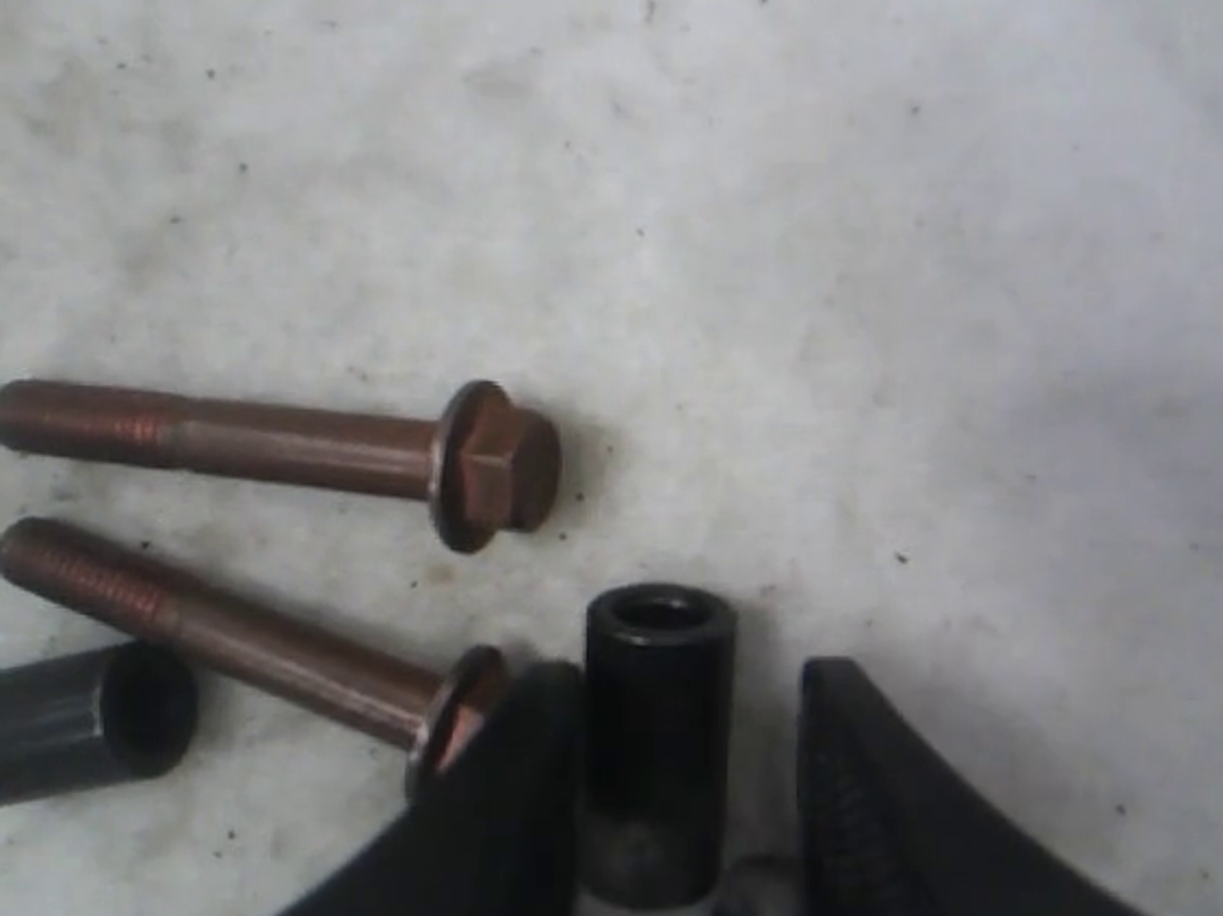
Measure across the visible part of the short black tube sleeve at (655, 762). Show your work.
True size ≈ 3.7 cm
Endpoints: (649, 909), (663, 584)
Size in pixels = sqrt((663 - 649)^2 + (909 - 584)^2) = 325 px
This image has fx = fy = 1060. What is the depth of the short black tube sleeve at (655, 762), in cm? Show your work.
Depth = focal length * true size / size in pixels = 1060 * 3.7 / 325 = 12.1 cm
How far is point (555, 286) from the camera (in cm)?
12.8
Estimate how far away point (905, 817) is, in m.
0.084
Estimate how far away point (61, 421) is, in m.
0.134
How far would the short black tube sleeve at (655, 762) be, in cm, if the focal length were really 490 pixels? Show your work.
Depth = focal length * true size / size in pixels = 490 * 3.7 / 325 = 5.6 cm
